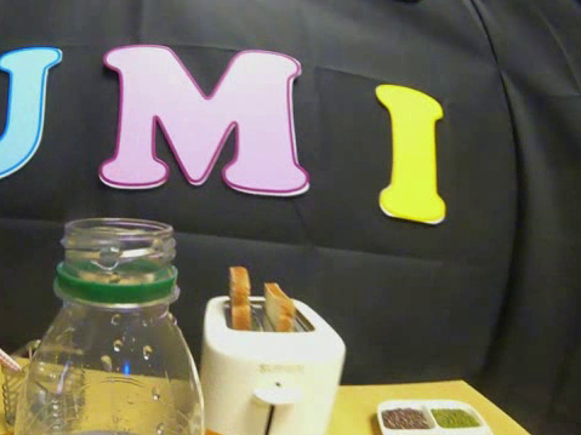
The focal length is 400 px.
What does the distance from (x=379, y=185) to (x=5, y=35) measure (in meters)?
0.770

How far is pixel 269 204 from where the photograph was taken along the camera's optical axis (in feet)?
2.136

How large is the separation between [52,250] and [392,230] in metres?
0.592

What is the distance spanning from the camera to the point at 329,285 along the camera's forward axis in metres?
0.674

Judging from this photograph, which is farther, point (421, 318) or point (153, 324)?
point (421, 318)

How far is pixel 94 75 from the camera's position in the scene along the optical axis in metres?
0.592

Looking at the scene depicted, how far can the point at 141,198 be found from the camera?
0.594 m

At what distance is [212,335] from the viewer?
33.1 centimetres

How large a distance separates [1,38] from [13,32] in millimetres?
28

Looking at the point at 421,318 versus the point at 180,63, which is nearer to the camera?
the point at 180,63

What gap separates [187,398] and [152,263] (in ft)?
0.147

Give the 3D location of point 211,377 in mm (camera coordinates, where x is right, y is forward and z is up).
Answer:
(-58, 303, -152)

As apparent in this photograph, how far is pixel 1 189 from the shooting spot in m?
0.536

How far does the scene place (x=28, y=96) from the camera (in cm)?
55.9

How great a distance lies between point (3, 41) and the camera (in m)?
0.558

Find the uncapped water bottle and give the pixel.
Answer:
(110,428)

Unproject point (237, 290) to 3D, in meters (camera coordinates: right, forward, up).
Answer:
(-0.051, 0.383, -0.081)
